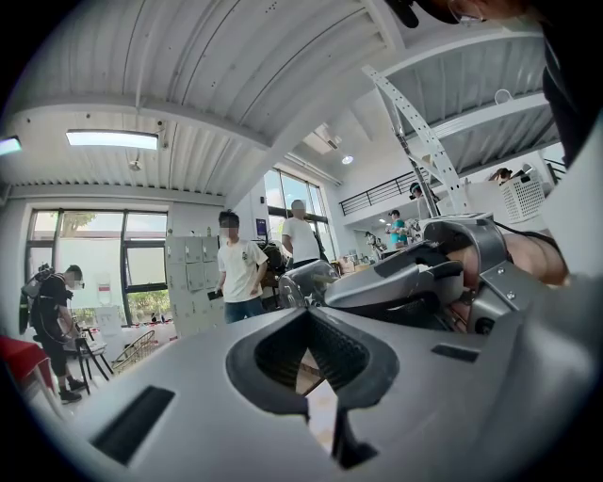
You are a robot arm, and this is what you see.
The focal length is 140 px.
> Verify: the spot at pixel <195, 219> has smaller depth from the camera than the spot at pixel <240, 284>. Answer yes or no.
no
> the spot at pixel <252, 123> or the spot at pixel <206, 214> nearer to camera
the spot at pixel <252, 123>
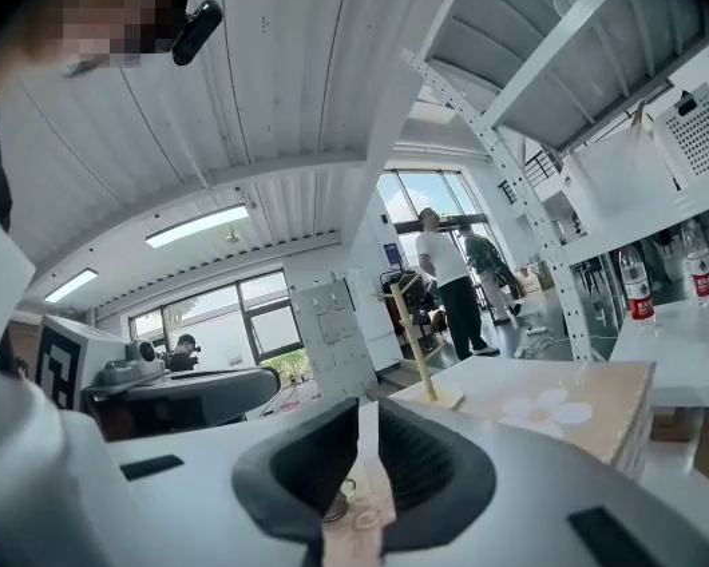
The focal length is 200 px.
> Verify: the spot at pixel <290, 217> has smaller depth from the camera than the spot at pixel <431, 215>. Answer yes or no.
no
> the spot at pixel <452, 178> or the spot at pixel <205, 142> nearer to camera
the spot at pixel <205, 142>
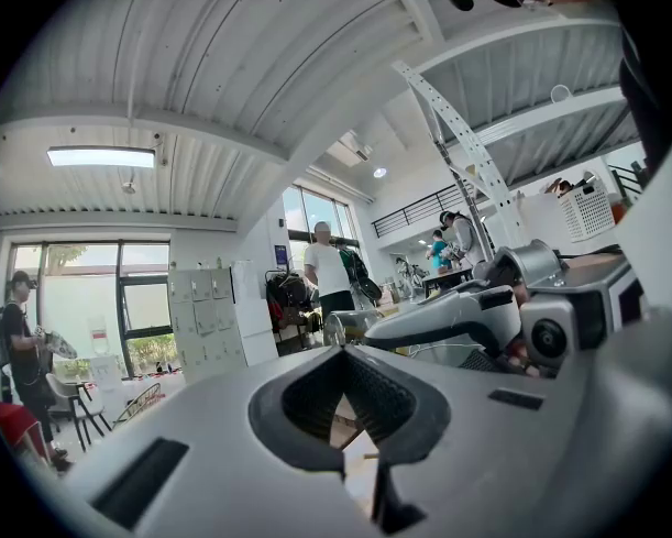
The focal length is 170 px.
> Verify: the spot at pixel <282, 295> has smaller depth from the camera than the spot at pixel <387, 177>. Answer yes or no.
yes
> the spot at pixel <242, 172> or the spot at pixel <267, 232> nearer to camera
the spot at pixel <242, 172>
